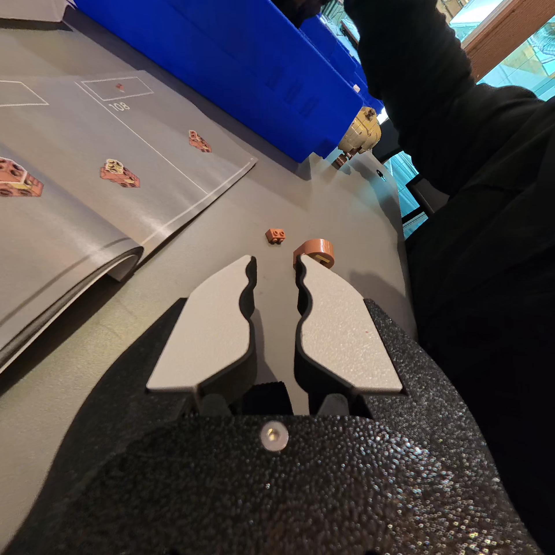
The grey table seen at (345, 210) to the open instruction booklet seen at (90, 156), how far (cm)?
29.8
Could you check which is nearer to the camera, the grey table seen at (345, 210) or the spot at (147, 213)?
spot at (147, 213)
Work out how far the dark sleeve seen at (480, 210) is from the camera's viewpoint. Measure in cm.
29.6
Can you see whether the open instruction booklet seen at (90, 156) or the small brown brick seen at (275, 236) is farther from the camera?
small brown brick
